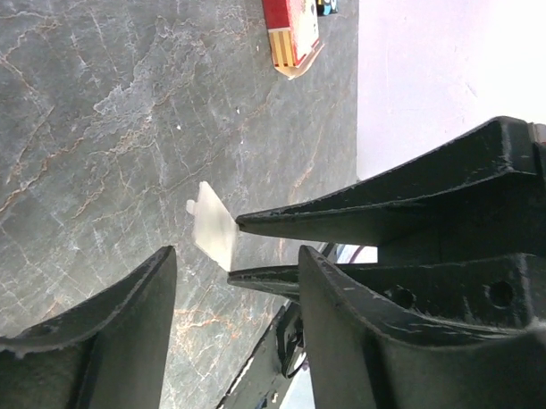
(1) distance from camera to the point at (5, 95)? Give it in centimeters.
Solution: 13.0 cm
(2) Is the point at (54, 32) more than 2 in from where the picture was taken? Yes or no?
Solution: yes
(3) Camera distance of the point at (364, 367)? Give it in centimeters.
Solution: 7.2 cm
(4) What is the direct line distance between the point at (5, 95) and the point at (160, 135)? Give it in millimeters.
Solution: 85 mm
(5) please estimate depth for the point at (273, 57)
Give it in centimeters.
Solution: 32.5 cm
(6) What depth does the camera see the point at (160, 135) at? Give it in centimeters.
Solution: 20.8 cm
